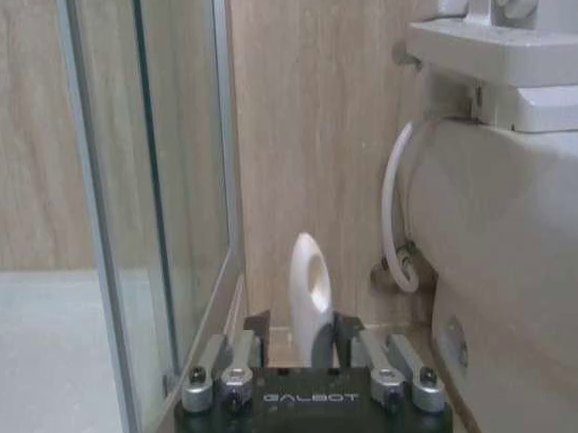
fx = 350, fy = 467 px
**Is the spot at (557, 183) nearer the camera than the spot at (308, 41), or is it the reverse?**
spot at (557, 183)

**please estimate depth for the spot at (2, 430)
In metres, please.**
0.545

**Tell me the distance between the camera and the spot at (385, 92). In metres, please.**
0.739

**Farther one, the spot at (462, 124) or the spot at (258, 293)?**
spot at (258, 293)

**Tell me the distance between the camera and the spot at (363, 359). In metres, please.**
0.154

